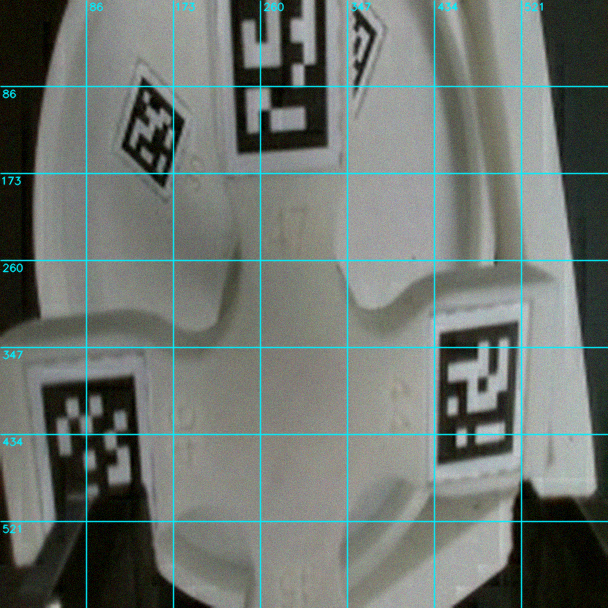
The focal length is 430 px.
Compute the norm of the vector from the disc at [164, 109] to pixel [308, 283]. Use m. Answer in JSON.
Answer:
{"result_m": 0.121}
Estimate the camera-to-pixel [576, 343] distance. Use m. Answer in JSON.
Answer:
{"result_m": 0.200}
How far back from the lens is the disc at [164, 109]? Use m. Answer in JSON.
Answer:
{"result_m": 0.189}
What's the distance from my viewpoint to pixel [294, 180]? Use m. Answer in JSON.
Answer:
{"result_m": 0.092}
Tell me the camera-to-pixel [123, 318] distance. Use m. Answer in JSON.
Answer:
{"result_m": 0.096}
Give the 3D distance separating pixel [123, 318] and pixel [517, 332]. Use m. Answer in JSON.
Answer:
{"result_m": 0.091}
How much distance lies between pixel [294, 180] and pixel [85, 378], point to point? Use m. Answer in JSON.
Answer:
{"result_m": 0.051}
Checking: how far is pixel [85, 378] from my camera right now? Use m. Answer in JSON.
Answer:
{"result_m": 0.094}
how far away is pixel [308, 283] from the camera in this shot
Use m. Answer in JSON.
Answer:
{"result_m": 0.096}
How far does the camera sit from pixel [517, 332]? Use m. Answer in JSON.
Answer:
{"result_m": 0.103}
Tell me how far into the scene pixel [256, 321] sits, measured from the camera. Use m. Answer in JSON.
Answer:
{"result_m": 0.096}
